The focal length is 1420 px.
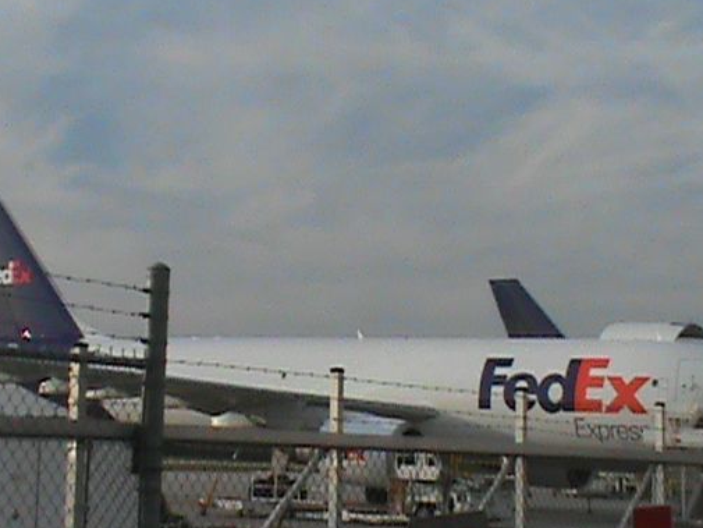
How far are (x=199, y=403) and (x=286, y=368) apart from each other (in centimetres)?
374

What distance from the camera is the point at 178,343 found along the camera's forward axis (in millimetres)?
38903

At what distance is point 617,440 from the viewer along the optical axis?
27909 mm

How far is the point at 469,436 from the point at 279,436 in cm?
2490

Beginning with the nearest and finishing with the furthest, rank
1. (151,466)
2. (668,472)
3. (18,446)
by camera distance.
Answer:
(151,466) → (18,446) → (668,472)

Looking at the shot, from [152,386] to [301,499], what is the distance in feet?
9.22

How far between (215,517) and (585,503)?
17600mm

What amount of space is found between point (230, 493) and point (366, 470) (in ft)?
6.32

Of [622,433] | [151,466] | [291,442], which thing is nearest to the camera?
[151,466]

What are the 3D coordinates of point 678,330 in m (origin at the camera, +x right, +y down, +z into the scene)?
(7.68, 1.57, 33.45)

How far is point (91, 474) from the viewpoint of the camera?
16.8ft

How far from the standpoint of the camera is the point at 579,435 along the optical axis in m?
28.7

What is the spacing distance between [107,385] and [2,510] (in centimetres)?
109

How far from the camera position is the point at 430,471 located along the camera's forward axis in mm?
9052

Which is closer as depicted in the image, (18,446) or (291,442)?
(291,442)

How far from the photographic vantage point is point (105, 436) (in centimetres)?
488

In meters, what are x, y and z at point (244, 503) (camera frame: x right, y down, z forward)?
(-0.61, 1.36, 8.08)

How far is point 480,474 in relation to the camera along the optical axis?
35.1ft

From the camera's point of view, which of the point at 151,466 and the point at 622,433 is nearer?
the point at 151,466

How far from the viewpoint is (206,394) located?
30.3 metres

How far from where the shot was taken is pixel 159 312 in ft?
16.3

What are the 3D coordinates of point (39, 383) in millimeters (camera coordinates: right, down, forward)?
(-2220, 852, 10126)

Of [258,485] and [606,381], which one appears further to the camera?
[606,381]
